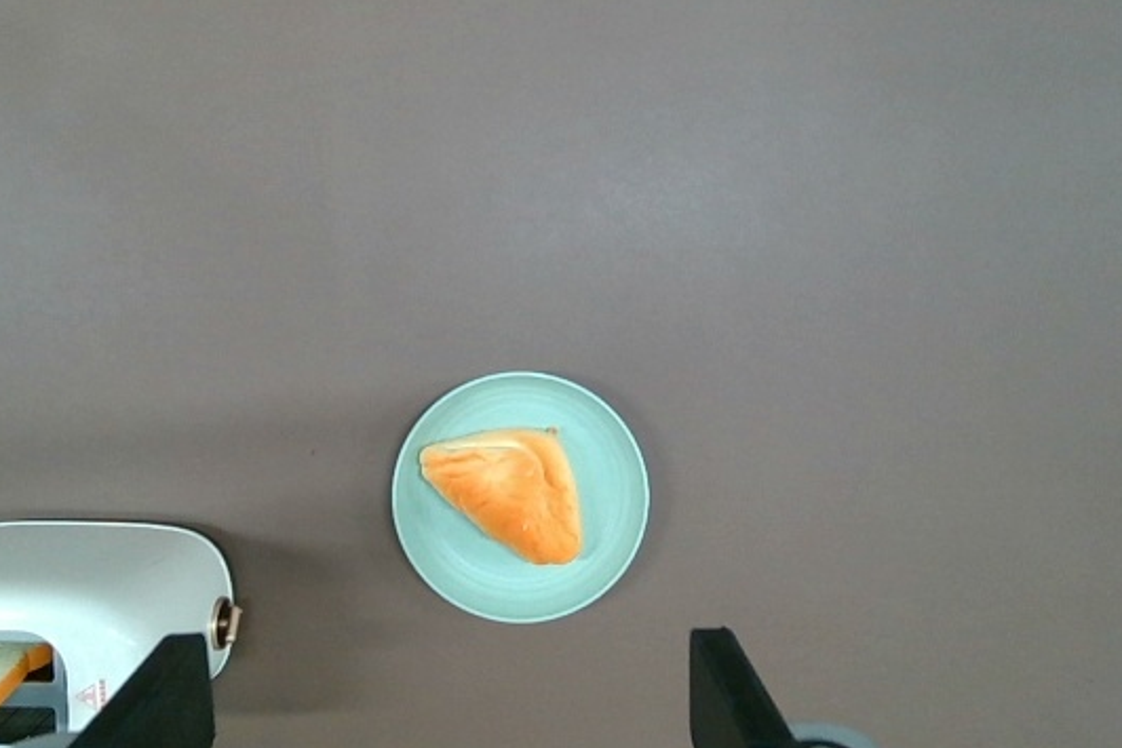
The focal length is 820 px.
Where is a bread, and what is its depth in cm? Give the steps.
Position in the image: (507, 477)
Edges: (452, 505), (576, 491)
Apparent span = sqrt((576 - 452)^2 + (505 - 491)^2) = 125 px
Actual span ≈ 9.6 cm
Depth = focal length * actual span / apparent span = 820 * 9.6 / 125 = 63.0 cm
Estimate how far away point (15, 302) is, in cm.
65.0
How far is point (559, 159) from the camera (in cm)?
63.9
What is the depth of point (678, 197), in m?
0.641
